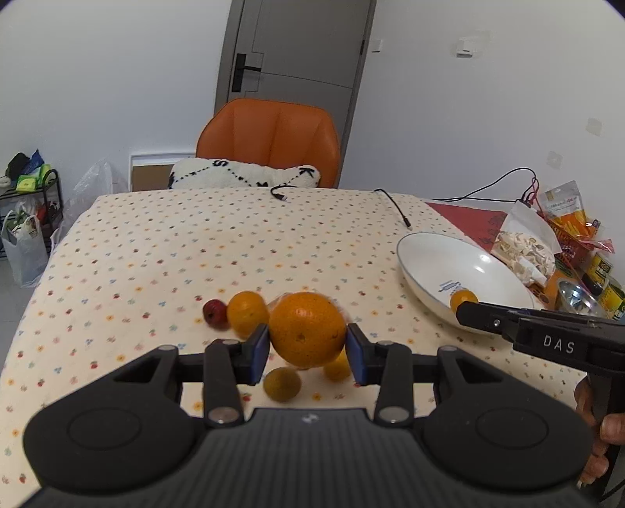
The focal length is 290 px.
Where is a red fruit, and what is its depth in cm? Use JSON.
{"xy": [215, 312], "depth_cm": 23.8}
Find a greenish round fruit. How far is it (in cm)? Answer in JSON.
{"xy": [282, 384], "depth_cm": 19.3}
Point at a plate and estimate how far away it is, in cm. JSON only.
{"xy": [449, 262], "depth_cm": 40.3}
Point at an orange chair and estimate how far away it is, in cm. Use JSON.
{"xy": [270, 141], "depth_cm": 94.0}
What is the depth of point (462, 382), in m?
0.069
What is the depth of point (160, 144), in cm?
143.1
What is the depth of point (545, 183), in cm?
71.1
